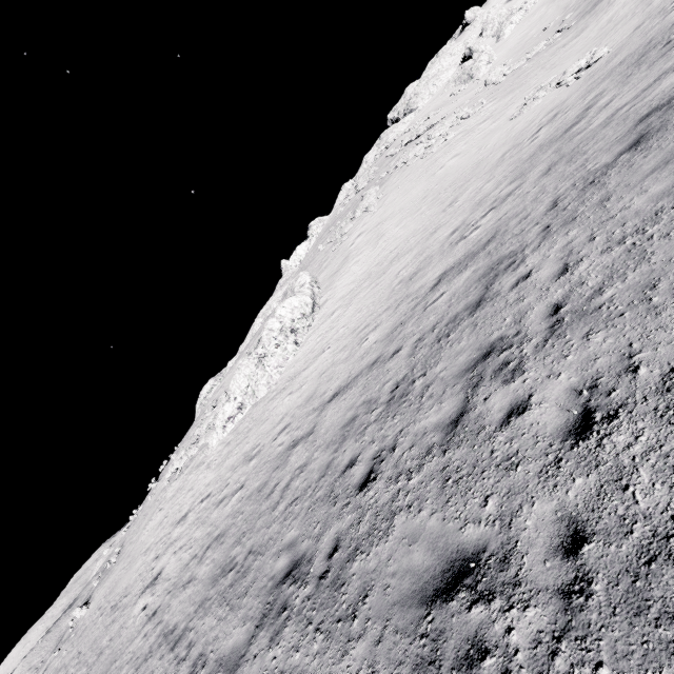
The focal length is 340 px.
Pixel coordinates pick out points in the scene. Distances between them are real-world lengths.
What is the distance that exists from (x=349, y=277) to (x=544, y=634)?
22199 millimetres

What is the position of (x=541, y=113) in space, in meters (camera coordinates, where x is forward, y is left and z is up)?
(19.25, -11.70, 12.78)

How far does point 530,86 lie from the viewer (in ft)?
81.6

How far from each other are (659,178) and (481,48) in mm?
78370

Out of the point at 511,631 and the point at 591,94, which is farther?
the point at 591,94

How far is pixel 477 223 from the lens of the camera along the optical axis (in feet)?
46.1

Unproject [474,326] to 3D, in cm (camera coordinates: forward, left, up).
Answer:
(793, -323, 24)

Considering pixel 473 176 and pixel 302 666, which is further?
pixel 473 176

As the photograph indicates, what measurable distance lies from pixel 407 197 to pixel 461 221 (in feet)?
39.5

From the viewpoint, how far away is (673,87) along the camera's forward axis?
9742mm

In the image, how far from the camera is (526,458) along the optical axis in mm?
4191

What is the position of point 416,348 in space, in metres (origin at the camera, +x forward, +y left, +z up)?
(9.73, -2.30, -0.32)

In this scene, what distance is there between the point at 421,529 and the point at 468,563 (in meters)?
0.99

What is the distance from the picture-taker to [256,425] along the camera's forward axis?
17.9 m

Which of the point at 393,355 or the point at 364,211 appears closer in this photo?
the point at 393,355

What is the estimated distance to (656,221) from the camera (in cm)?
576

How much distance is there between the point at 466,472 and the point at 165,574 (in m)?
14.5

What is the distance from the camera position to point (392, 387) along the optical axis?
9094 mm

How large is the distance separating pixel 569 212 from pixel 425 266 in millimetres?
6714

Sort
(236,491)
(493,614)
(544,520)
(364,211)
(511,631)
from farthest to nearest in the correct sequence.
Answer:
(364,211) > (236,491) > (544,520) > (493,614) > (511,631)

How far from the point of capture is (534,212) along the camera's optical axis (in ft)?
34.4

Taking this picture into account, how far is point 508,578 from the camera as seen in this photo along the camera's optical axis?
10.9ft

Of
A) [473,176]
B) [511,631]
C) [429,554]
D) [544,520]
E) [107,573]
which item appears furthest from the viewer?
[107,573]
